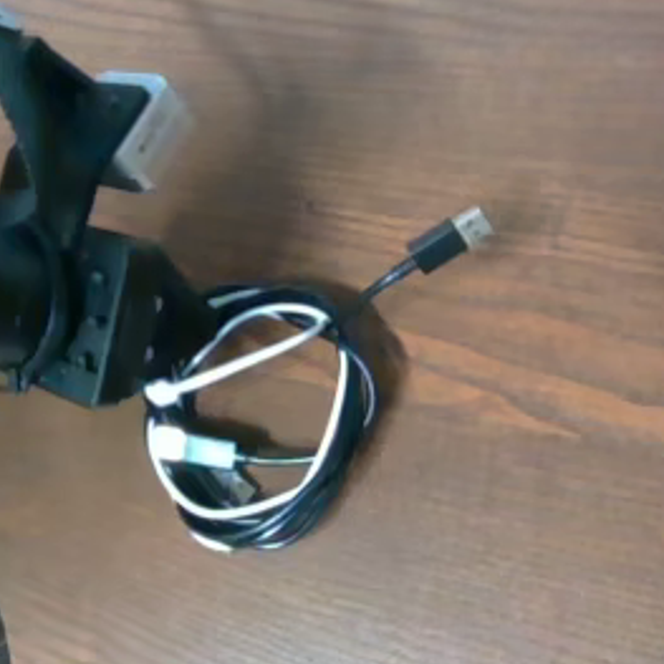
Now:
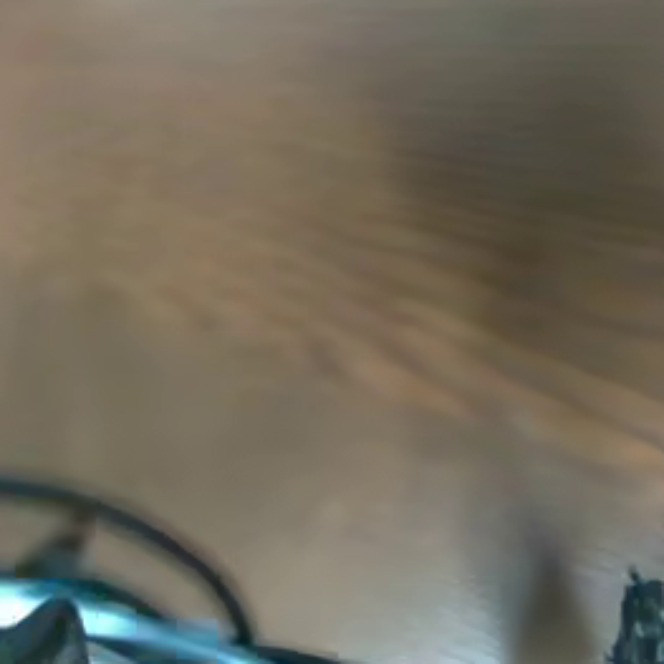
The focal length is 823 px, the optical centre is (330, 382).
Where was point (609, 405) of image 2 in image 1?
[443, 358]
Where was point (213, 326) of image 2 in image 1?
hidden
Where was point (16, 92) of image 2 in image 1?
out of view
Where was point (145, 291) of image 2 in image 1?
out of view
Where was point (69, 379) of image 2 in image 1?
out of view
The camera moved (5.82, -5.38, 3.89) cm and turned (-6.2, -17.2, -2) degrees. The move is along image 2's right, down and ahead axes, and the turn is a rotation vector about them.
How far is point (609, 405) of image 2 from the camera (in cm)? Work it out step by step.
Match in image 1: (443, 358)
Lens distortion: small
With the camera's turn undone = (443, 358) rotated by (6.2, 17.2, 2) degrees = (719, 270)
Parallax in y = 270 − 405 = -135 px
Pixels from centre = 270 − 382 = -112 px
Depth = (focal length × move down − pixels from centre × move ahead) ÷ parallax = (823 × (-5.38) − (-112) × 3.89) ÷ (-135) = (-4427.74 − (-435.68)) ÷ (-135) = -3992.06 ÷ (-135) = 29.6 cm
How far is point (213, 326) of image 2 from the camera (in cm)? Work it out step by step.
Match in image 1: hidden, so can't triangulate
Estimated depth ≈ 42.5 cm
